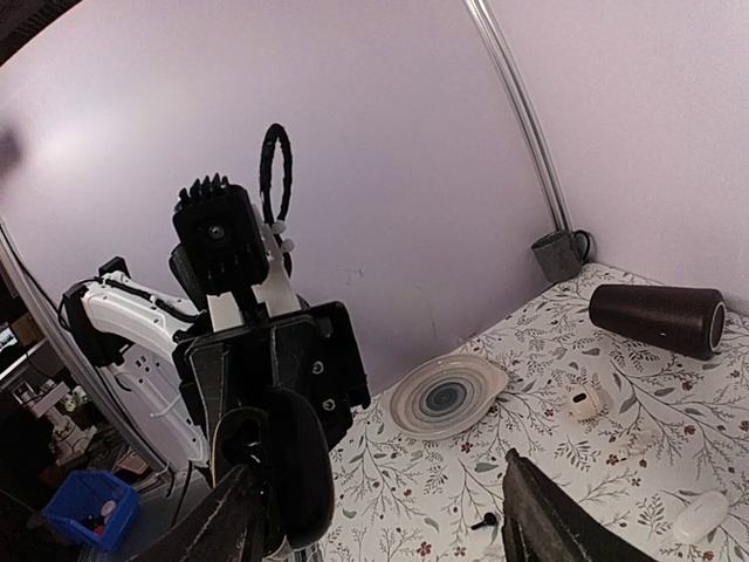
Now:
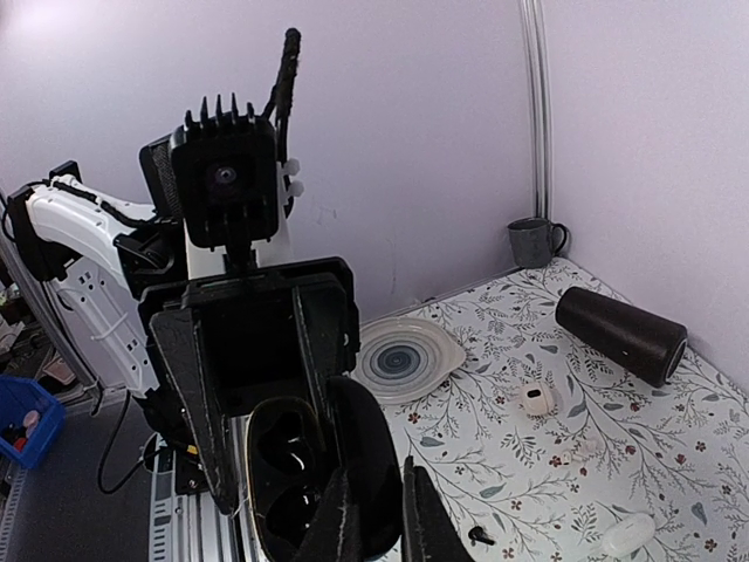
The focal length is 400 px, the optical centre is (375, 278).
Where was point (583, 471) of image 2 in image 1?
[642, 463]
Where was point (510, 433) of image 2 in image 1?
[563, 442]
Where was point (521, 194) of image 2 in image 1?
[536, 215]
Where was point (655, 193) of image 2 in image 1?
[654, 168]
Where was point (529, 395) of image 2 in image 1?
[575, 400]
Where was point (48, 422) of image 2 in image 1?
[124, 507]
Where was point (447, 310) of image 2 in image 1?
[488, 341]
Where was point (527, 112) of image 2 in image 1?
[518, 132]
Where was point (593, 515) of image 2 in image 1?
[660, 505]
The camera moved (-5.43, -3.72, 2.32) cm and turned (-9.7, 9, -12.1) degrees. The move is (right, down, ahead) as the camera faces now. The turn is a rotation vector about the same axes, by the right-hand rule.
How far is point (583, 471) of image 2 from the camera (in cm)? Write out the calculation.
Match in image 1: (642, 463)
Lens distortion: too large to triangulate
Depth ≈ 41.0 cm
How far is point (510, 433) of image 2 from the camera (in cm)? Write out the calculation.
Match in image 1: (563, 442)
Lens distortion: too large to triangulate
Depth ≈ 48.5 cm
